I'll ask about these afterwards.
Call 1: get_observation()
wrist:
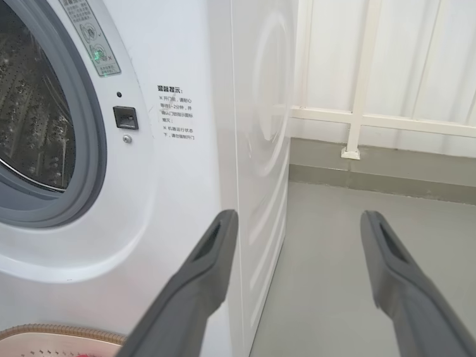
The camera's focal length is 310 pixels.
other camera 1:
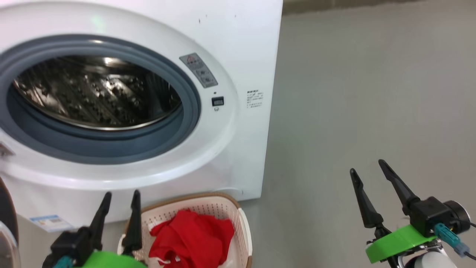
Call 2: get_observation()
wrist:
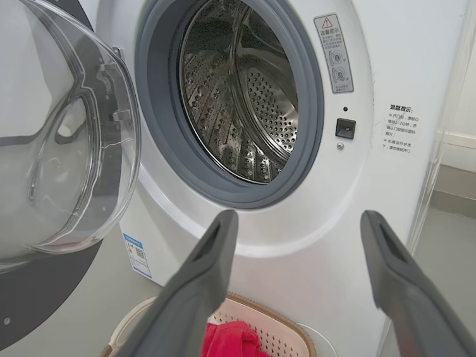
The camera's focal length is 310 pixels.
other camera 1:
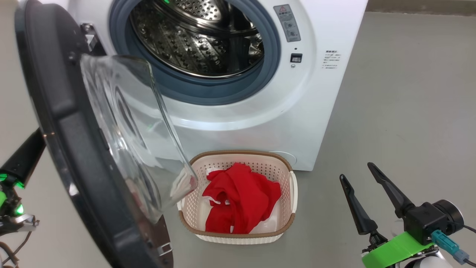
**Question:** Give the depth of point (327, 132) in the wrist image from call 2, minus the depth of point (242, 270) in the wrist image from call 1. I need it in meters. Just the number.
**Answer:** -0.060

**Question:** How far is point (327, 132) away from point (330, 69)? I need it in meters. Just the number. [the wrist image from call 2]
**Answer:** 0.072

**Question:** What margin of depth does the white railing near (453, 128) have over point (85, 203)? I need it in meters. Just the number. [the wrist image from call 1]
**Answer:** 0.651

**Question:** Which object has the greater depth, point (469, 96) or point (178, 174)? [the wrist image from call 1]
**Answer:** point (469, 96)

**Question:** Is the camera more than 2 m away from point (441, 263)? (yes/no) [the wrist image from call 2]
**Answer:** No

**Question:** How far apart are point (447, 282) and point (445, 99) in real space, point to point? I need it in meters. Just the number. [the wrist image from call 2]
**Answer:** 0.678

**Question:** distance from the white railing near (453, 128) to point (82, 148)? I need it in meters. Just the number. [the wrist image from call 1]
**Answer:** 1.198

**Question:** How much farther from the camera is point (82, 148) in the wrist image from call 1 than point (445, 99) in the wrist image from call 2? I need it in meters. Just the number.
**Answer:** 0.090

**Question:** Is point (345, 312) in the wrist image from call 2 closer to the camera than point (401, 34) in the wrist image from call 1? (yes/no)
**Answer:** Yes

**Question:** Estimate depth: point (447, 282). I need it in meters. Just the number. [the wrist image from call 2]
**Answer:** 0.732

